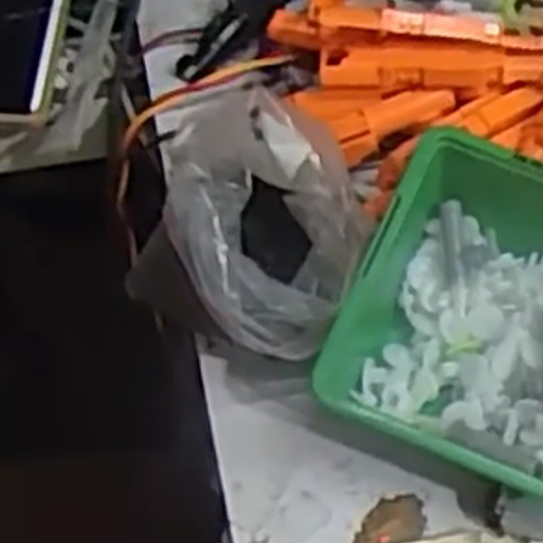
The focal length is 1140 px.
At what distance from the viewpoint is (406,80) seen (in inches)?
19.54

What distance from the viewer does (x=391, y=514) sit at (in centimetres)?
43.8

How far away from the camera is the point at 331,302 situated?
0.434 metres

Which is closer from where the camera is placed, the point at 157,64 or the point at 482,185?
the point at 482,185

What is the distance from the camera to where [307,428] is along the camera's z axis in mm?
460

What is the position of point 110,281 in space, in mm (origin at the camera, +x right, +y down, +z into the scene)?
(-137, 9, 1000)

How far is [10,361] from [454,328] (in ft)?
2.229

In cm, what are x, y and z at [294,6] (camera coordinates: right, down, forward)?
(1.1, -12.2, 53.3)

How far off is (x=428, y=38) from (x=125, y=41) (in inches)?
6.47

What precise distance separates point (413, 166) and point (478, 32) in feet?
0.264

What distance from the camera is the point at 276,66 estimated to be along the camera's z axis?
53.2 cm

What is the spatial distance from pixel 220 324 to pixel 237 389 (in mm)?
37

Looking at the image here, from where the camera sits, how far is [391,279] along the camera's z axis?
471 millimetres

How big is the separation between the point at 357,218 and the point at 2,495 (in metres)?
0.471

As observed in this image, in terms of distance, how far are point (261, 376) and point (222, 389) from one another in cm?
1.7

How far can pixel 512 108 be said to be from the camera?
1.614 feet

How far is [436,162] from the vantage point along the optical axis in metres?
0.456

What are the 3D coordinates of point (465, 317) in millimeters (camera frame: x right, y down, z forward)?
(79, 18, 459)

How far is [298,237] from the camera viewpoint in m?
0.469

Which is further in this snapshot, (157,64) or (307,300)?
(157,64)

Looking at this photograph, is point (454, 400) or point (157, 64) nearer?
point (454, 400)
